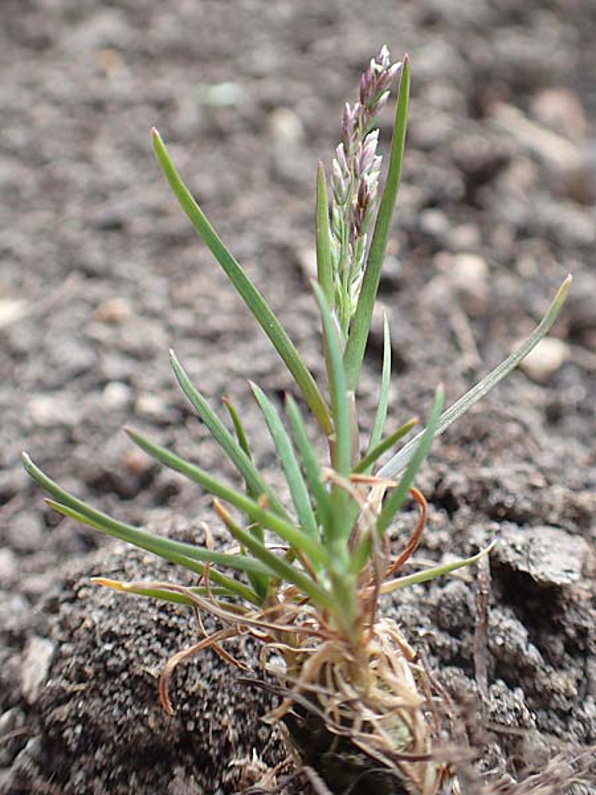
What would the green leaf at (379,239) measure tip to tip? (Unit: meters) Digits only. -> 0.029
How long does the panicle inflorescence at (358,184) measure from end to end? (Unit: meters) Digits only. -> 0.024
Now determine: the panicle inflorescence at (358,184) or the small pebble at (36,667), which is farther from the camera? -> small pebble
